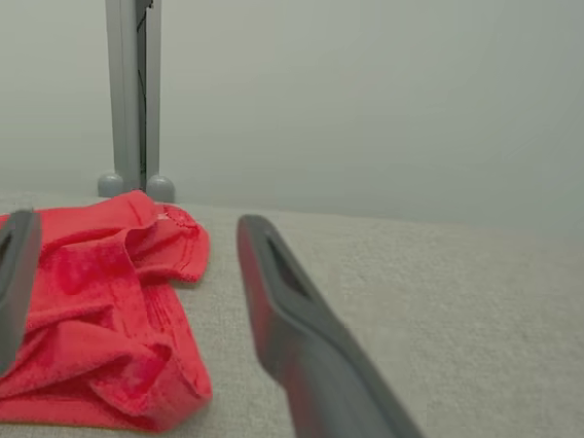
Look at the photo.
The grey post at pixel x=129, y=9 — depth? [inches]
22.1
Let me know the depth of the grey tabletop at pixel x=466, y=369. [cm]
28.6
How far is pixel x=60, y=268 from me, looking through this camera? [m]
0.254
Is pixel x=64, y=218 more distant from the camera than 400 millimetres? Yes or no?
no
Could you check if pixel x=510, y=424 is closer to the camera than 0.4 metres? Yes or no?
yes
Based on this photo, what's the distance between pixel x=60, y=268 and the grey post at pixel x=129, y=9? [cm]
41.9
